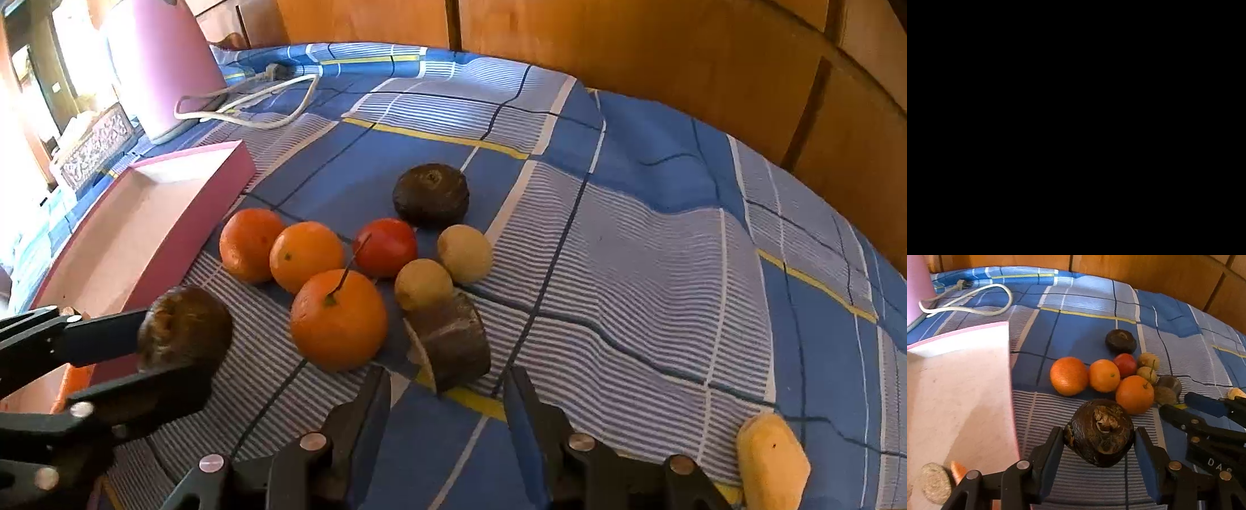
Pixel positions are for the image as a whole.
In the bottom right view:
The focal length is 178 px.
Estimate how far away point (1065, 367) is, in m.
0.166
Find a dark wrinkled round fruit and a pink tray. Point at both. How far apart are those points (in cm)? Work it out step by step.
Dark wrinkled round fruit: at (1100, 432), depth: about 10.8 cm
Pink tray: at (950, 391), depth: about 14.8 cm
Offset across the image: about 16.9 cm
Depth offset = 14.8 - 10.8 = 4.0 cm
Total distance = sqrt(offset across the image^2 + depth offset^2) = sqrt(16.9^2 + 4.0^2) = 17.4 cm
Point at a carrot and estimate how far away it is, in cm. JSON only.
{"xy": [959, 472], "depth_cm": 9.0}
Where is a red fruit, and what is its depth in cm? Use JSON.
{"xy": [1125, 365], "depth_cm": 20.5}
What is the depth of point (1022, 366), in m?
0.193
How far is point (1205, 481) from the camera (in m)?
0.063
